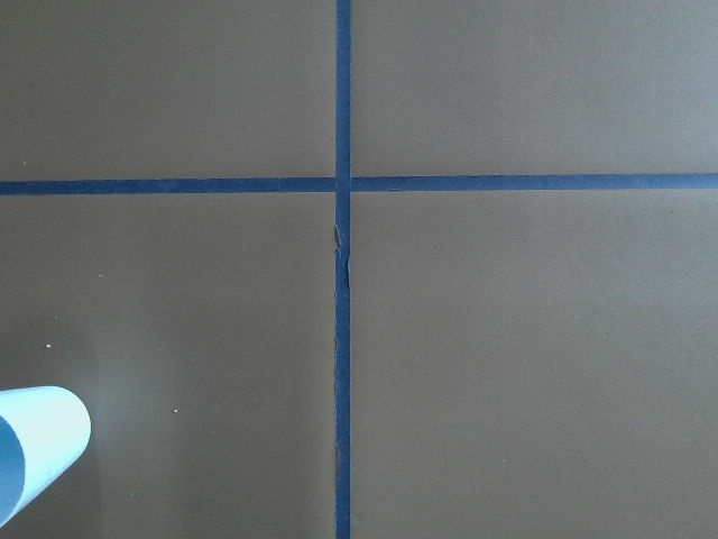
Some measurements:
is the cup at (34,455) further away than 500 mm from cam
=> no
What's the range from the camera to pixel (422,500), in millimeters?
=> roughly 353 mm
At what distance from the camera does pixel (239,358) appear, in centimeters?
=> roughly 35.8 cm
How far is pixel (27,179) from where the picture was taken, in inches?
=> roughly 14.3 in
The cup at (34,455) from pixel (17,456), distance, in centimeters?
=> roughly 0.8 cm
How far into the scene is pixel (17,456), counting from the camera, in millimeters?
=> roughly 280 mm
